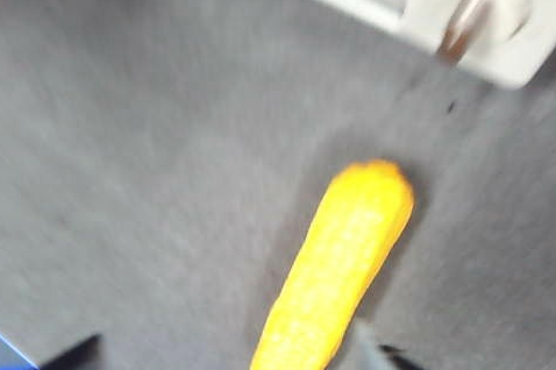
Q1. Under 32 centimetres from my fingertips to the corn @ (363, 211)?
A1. Yes

